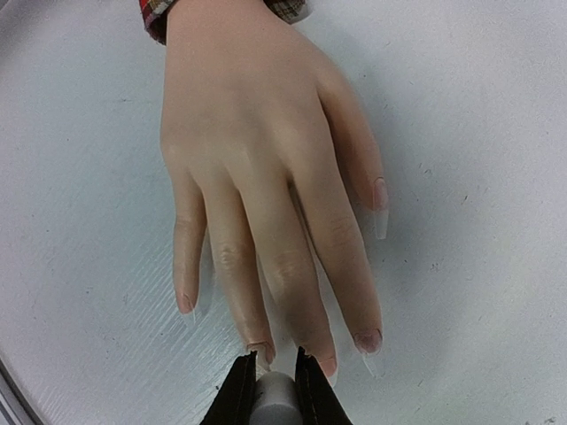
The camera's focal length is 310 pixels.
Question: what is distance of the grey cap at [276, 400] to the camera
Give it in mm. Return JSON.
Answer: {"estimate_mm": 68}

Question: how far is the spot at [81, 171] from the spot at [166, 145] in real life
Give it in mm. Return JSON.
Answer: {"estimate_mm": 80}

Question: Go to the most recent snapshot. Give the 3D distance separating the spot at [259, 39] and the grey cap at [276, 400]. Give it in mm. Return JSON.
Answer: {"estimate_mm": 130}

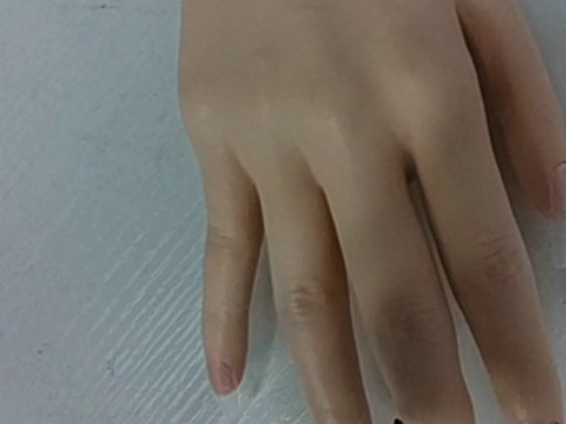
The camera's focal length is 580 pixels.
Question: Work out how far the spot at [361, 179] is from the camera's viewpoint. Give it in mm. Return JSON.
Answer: {"estimate_mm": 114}

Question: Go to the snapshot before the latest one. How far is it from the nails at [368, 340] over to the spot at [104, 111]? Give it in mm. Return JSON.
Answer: {"estimate_mm": 184}

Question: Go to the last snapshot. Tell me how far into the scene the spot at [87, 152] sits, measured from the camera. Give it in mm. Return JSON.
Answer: {"estimate_mm": 171}

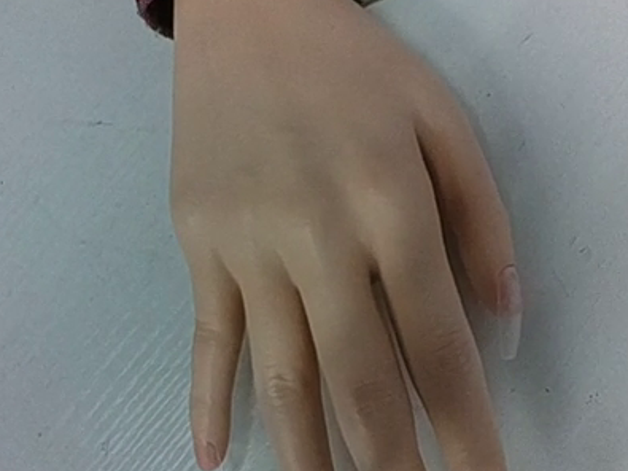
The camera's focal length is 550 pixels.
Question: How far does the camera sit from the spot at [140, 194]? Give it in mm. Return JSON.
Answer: {"estimate_mm": 178}

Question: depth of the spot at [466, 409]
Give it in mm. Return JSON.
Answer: {"estimate_mm": 120}

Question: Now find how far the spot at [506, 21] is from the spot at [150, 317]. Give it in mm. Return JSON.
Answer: {"estimate_mm": 156}

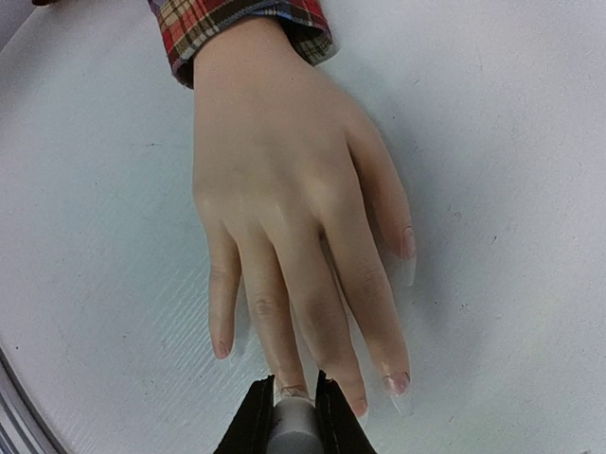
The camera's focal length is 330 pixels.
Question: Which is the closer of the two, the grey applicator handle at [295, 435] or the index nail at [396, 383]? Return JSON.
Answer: {"estimate": "grey applicator handle"}

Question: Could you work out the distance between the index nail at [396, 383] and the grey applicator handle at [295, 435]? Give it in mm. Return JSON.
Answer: {"estimate_mm": 60}

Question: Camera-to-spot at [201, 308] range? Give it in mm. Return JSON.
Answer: {"estimate_mm": 154}

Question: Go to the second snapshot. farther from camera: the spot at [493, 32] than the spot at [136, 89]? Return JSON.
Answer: {"estimate": false}

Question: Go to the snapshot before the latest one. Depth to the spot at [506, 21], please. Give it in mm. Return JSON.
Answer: {"estimate_mm": 175}

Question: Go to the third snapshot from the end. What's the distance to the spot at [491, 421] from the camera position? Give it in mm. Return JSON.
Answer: {"estimate_mm": 132}

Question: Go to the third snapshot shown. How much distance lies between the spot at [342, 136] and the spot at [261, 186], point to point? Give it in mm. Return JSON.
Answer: {"estimate_mm": 23}

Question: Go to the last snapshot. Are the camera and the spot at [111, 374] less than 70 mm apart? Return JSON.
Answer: {"estimate": false}

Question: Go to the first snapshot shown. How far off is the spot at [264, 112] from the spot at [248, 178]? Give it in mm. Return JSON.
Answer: {"estimate_mm": 24}

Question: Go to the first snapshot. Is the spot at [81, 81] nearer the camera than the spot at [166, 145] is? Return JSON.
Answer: {"estimate": false}

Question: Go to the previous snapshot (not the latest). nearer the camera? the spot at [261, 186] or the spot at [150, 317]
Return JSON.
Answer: {"estimate": "spot at [261, 186]"}

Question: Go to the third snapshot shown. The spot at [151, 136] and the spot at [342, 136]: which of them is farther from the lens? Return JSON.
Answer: {"estimate": "spot at [151, 136]"}

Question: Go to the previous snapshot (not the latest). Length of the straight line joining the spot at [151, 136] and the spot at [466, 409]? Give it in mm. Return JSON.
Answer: {"estimate_mm": 134}

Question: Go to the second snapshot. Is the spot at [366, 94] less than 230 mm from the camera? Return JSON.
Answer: {"estimate": true}

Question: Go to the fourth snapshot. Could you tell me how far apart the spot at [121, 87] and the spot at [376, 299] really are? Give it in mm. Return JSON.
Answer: {"estimate_mm": 209}

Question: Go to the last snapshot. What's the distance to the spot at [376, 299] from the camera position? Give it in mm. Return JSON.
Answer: {"estimate_mm": 115}

